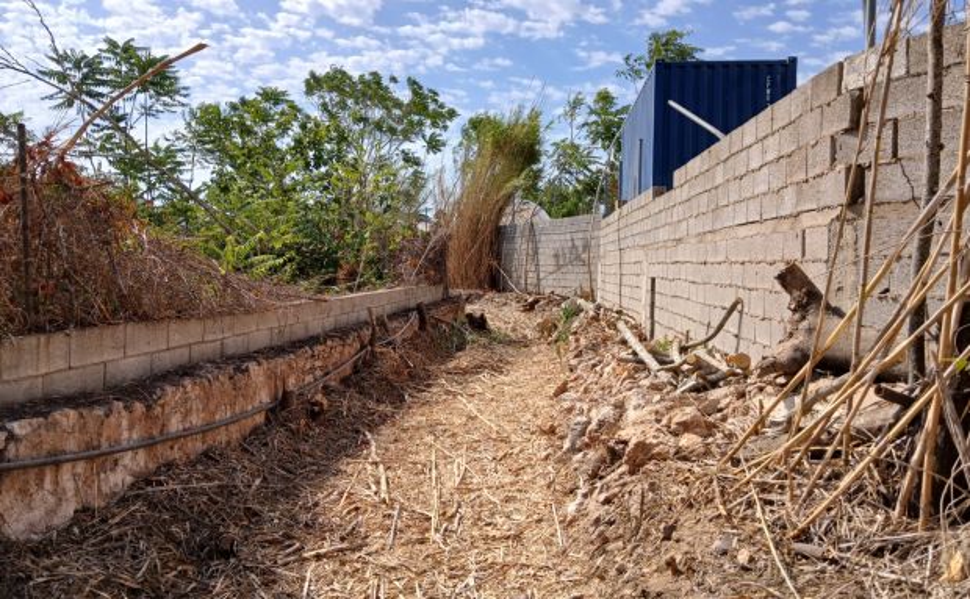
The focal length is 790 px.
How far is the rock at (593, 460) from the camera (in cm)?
412.5
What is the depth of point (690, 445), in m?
3.535
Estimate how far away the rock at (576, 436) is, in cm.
475.4
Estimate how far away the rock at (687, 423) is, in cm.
377.0
